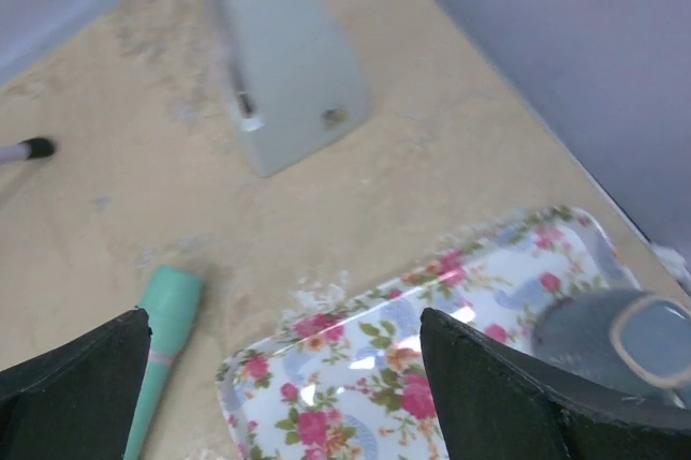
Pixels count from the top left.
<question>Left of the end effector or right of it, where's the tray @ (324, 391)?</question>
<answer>Right!</answer>
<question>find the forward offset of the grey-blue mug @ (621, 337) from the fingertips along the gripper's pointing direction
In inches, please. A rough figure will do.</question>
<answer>Close to 2 in.</answer>
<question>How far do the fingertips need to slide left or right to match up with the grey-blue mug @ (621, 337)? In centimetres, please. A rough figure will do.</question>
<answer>Around 17 cm to the right.</answer>
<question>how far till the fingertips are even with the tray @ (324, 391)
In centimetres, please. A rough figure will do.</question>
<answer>About 8 cm, forward only.</answer>
